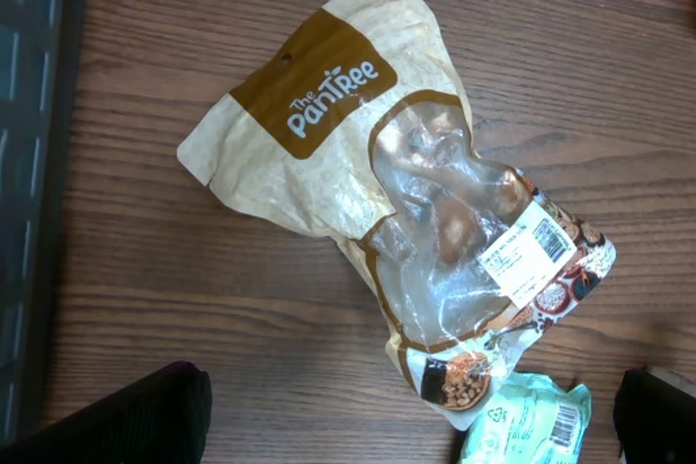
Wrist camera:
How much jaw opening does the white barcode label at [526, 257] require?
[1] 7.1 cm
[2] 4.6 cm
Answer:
2
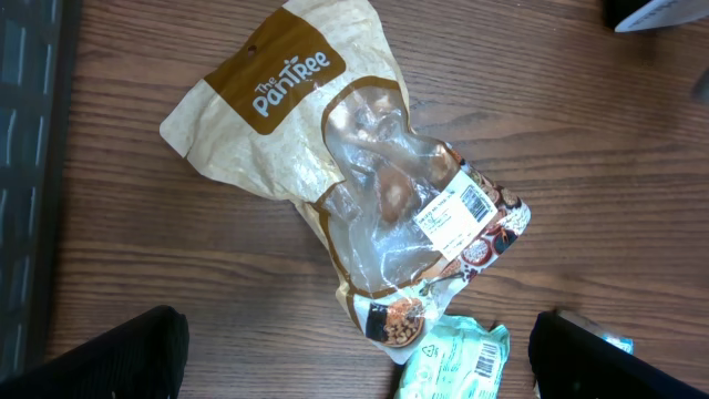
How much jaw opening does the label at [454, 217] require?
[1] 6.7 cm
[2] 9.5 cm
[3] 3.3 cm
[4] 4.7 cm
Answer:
4
